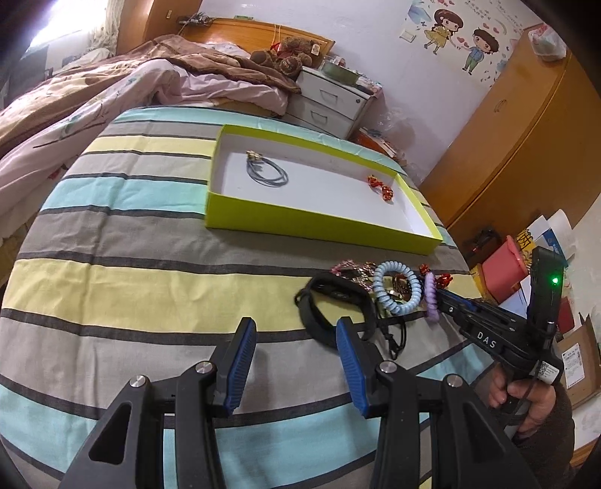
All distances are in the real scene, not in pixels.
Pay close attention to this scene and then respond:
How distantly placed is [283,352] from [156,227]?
13.4 cm

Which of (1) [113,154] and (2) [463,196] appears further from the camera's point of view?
(2) [463,196]

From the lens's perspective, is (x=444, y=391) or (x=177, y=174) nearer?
(x=444, y=391)

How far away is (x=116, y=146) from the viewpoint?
191mm

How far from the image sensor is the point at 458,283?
280 mm

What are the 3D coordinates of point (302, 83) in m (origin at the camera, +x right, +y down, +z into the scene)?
(0.026, -0.958, 0.959)

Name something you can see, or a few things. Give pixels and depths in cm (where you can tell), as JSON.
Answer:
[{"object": "grey cord bracelet", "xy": [267, 174]}, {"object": "wooden wardrobe", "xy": [518, 124]}, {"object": "lime-green box lid", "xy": [301, 218], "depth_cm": 18.5}, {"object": "black wristband", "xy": [331, 301], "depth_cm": 18.2}, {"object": "light-blue spiral hair tie", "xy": [396, 288]}, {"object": "purple spiral hair tie", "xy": [432, 297]}]

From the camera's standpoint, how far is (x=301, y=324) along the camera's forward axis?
0.159 m

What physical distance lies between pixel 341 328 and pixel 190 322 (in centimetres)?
9.1

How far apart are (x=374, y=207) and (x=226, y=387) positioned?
285 mm

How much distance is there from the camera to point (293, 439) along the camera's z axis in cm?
10.8

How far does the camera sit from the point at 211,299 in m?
0.144

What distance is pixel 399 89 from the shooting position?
111.3 centimetres

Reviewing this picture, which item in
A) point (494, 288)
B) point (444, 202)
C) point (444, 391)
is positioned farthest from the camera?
point (444, 202)

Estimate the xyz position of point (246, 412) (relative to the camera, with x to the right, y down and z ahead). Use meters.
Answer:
(-0.029, 0.086, 0.111)

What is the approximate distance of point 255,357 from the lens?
134 millimetres

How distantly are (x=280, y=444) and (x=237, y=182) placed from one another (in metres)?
0.228

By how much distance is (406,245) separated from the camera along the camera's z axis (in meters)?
0.247
